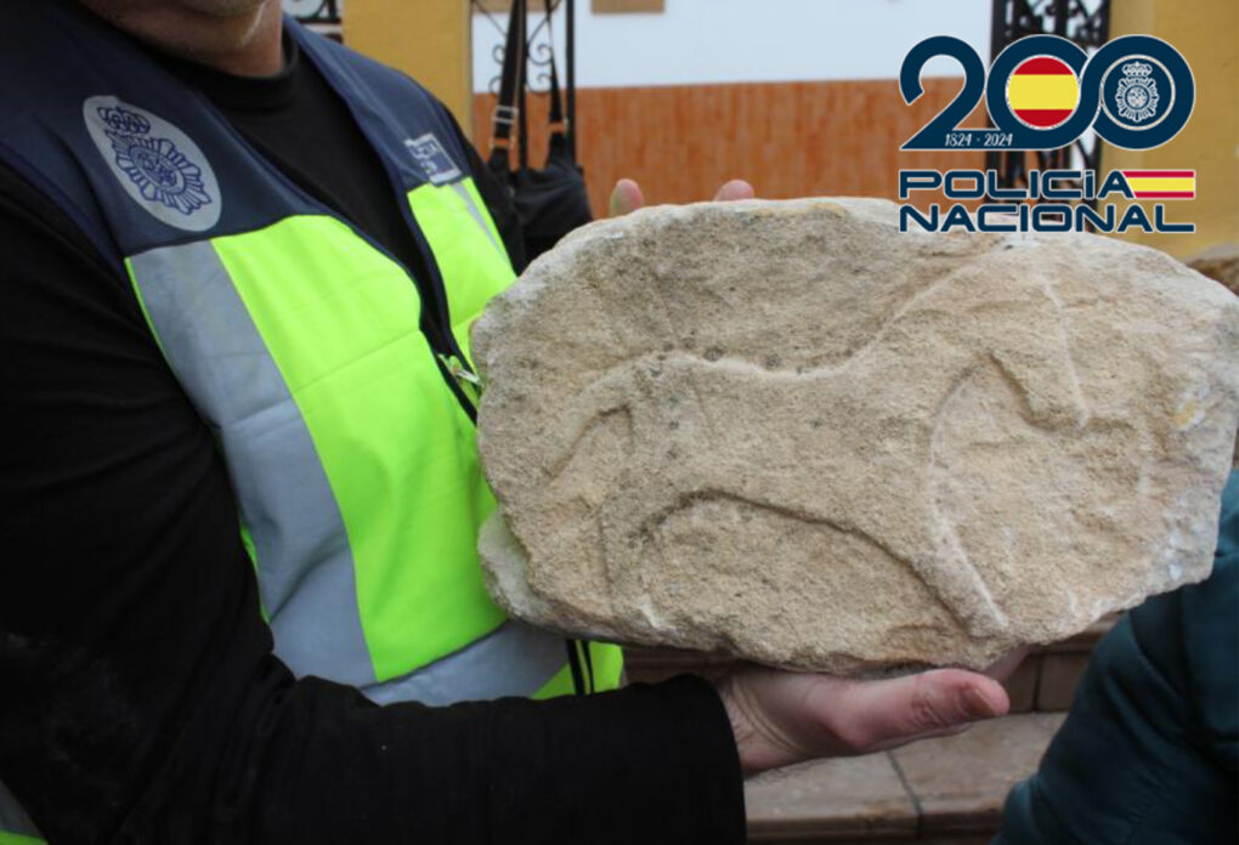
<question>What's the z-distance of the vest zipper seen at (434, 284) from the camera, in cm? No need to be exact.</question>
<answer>106 cm</answer>
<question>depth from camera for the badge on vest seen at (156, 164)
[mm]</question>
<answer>913 mm</answer>
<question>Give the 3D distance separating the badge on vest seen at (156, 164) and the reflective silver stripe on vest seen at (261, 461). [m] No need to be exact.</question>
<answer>0.17 m</answer>
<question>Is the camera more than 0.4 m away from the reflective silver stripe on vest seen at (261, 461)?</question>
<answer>yes</answer>
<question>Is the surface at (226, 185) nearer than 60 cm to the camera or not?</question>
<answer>no</answer>
